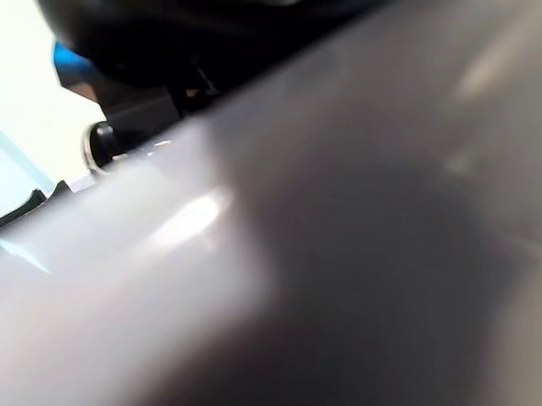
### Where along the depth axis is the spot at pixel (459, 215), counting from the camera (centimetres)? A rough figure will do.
7

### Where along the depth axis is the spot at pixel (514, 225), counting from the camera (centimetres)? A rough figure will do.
7

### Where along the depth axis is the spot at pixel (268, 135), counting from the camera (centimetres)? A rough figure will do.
7

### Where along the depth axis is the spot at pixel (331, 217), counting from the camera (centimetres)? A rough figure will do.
7

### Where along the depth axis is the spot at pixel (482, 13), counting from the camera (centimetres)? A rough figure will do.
8

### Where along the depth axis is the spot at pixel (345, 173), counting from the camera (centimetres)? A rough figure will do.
7

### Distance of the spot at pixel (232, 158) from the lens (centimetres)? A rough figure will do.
7

